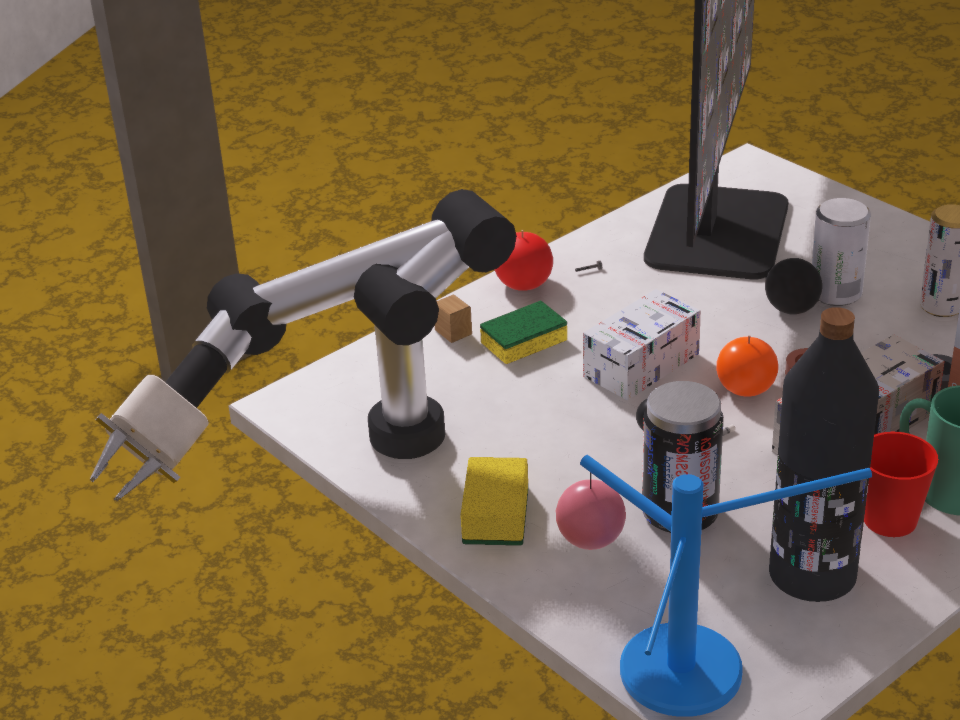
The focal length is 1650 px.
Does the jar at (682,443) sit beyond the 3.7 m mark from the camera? No
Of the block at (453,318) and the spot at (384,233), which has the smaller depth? The block at (453,318)
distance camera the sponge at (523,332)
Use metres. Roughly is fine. 2.0 m
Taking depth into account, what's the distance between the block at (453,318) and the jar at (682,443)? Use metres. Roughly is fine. 0.5 m
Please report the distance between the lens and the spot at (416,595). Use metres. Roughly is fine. 2.8 m
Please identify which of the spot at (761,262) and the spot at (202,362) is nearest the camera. The spot at (202,362)
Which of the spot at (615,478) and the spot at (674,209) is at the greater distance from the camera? The spot at (674,209)
